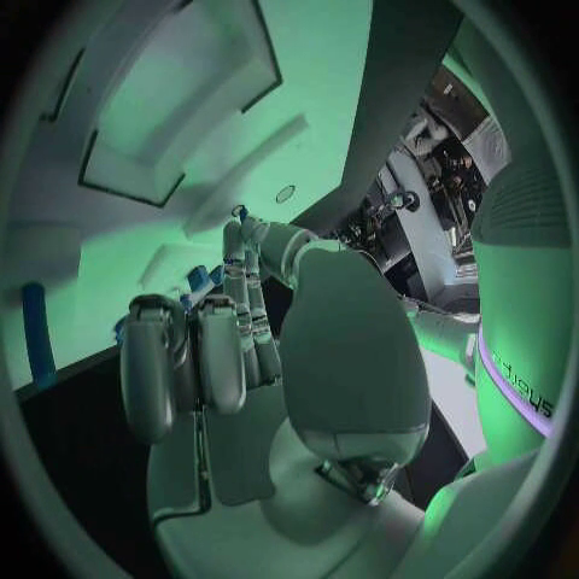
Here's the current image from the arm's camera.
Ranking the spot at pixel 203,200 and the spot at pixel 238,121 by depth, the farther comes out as the spot at pixel 203,200.
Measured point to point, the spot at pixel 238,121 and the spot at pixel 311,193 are 152 mm apart.
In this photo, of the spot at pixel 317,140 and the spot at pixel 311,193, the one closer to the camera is the spot at pixel 317,140.
